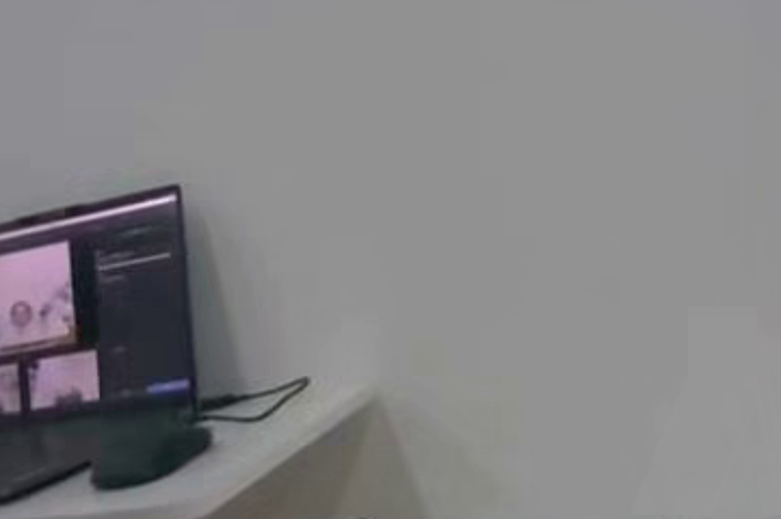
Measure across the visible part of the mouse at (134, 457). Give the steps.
Real size: about 9.4 cm
Edges: (91, 469), (210, 439)
Apparent size = sqrt((210 - 91)^2 + (469 - 439)^2) = 123 px
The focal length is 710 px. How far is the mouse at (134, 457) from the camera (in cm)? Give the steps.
Depth = focal length * real size / apparent size = 710 * 9.4 / 123 = 54.3 cm
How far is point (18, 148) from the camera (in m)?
0.861
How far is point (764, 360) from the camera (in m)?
0.707
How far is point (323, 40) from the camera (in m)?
0.759
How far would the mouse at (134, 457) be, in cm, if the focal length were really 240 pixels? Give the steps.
Depth = focal length * real size / apparent size = 240 * 9.4 / 123 = 18.3 cm
